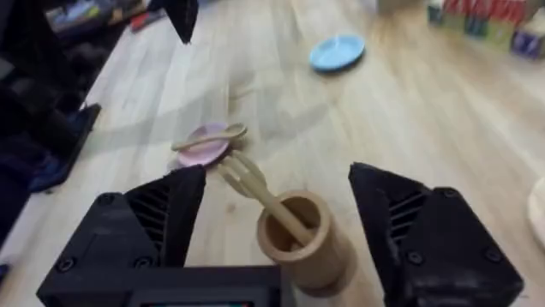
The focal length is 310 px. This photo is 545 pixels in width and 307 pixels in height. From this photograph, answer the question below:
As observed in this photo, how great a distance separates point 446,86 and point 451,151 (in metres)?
0.09

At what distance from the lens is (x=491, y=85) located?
0.31m

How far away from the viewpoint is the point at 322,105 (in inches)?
15.31

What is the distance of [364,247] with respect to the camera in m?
0.26

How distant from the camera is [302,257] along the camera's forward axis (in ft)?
0.70

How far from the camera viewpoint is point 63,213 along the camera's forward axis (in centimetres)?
44.6

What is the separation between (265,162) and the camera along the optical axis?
0.36 m

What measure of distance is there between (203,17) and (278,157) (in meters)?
0.56

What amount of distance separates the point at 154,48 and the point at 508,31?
687mm

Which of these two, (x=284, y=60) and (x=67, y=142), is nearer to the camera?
(x=284, y=60)

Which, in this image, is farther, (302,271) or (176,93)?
(176,93)

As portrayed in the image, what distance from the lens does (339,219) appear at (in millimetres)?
280

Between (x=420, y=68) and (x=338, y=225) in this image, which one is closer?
(x=338, y=225)

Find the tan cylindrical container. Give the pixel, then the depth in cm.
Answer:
(319,261), 22.1 cm

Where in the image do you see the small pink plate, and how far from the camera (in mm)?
(197, 153), 411 mm

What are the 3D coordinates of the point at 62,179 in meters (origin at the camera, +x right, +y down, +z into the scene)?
(-0.331, 0.041, 0.499)

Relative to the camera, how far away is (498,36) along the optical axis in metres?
0.34

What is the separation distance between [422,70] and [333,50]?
0.14 metres

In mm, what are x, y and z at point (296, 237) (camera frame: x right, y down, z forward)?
(19, 64, 238)
